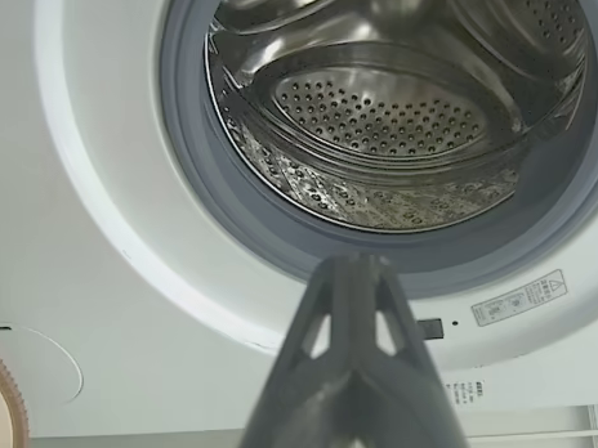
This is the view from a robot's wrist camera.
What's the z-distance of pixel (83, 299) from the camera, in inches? 22.8 inches
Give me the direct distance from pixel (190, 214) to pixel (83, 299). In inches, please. 5.3 inches
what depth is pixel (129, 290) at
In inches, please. 22.3 inches
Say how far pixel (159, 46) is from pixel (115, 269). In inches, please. 7.8 inches
